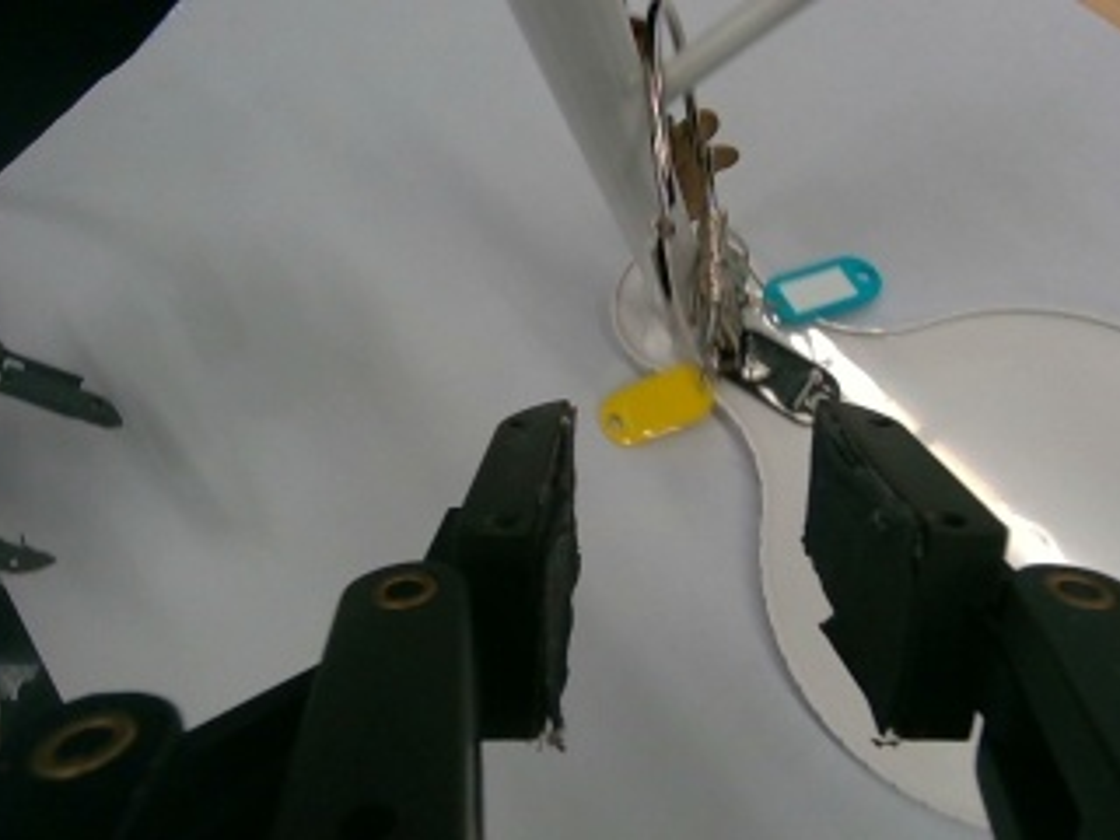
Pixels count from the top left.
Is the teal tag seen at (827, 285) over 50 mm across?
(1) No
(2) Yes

1

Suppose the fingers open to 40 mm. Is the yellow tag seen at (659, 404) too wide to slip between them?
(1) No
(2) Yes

1

